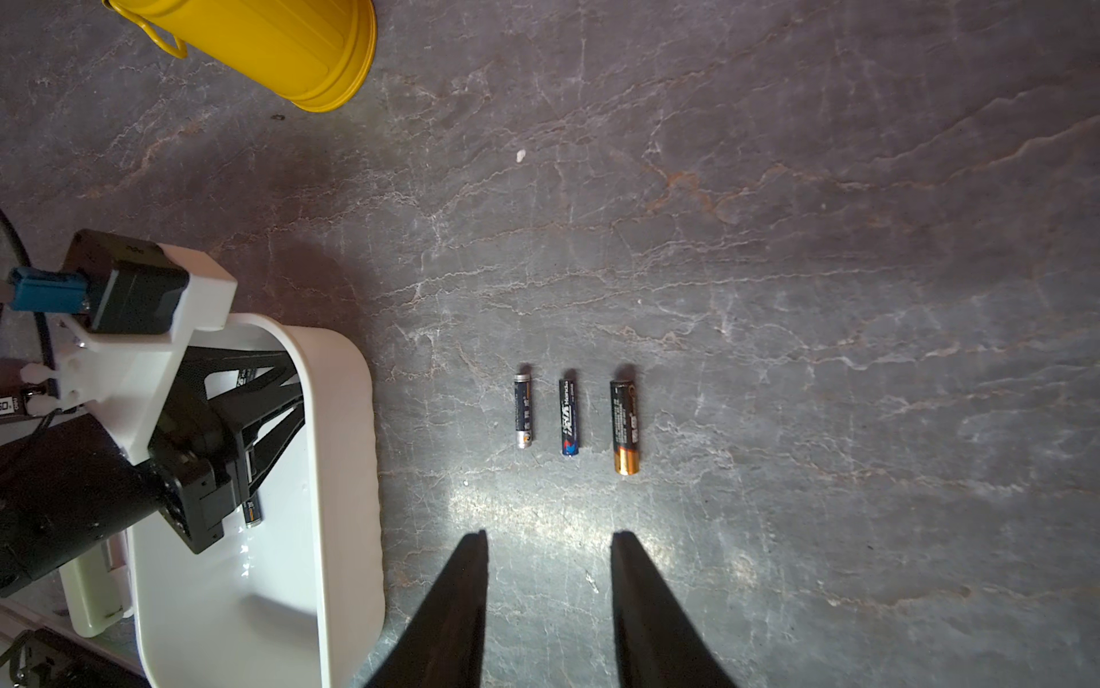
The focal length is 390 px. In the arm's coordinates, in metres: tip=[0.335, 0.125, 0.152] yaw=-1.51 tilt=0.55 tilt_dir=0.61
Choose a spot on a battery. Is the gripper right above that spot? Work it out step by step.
Battery: pixel (624, 395)
Where the gripper would land: (613, 433)
Gap right in the picture: about 0.005 m
Gap up in the picture: about 0.020 m
Picture right, in the arm's axes = (cos(yaw), sin(yaw)) = (cos(-1.51), sin(-1.51)) = (0.061, -0.998)
Picture up, in the arm's axes = (-sin(yaw), cos(yaw)) = (0.998, 0.061)
Move = gap right * picture right + gap up * picture up = 0.005 * (0.061, -0.998) + 0.020 * (0.998, 0.061) = (0.020, -0.004) m
New position = tip + move = (0.335, 0.125) + (0.020, -0.004) = (0.355, 0.121) m
Length of the move = sqrt(0.020^2 + (-0.004)^2) = 0.02040 m
Lined up (within 0.02 m)? 0.02040 >= 0.02, so no
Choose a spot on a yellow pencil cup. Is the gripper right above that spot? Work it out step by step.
Yellow pencil cup: pixel (299, 46)
Where the gripper would land: (613, 433)
Gap right in the picture: about -0.182 m
Gap up in the picture: about 0.210 m
Picture right, in the arm's axes = (cos(yaw), sin(yaw)) = (cos(-1.51), sin(-1.51)) = (0.061, -0.998)
Picture up, in the arm's axes = (-sin(yaw), cos(yaw)) = (0.998, 0.061)
Move = gap right * picture right + gap up * picture up = -0.182 * (0.061, -0.998) + 0.210 * (0.998, 0.061) = (0.198, 0.194) m
New position = tip + move = (0.335, 0.125) + (0.198, 0.194) = (0.533, 0.319) m
Length of the move = sqrt(0.198^2 + 0.194^2) = 0.277 m
Lined up (within 0.02 m)? 0.277 >= 0.02, so no
